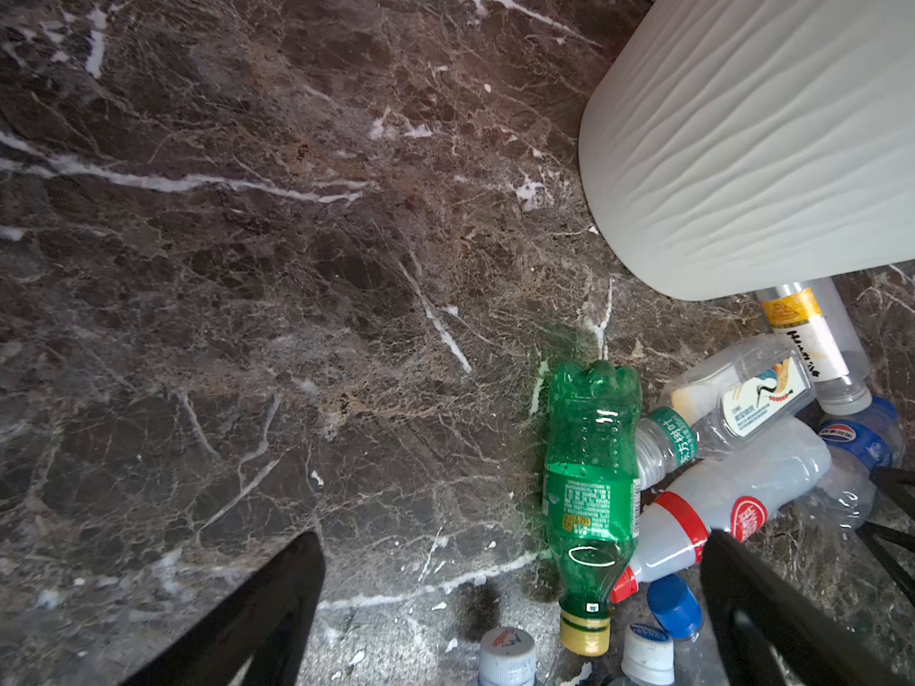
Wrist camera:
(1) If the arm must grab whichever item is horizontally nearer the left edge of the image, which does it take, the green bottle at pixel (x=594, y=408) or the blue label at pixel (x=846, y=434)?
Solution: The green bottle.
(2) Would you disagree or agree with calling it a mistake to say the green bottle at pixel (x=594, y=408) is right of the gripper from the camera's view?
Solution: Disagree.
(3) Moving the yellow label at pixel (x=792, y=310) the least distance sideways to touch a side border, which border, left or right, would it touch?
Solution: Right.
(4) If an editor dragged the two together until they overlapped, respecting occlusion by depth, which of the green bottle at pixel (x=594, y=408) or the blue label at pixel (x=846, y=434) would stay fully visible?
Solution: The green bottle.
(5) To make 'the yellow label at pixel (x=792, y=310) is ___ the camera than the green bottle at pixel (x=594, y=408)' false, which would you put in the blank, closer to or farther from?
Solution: Closer to.
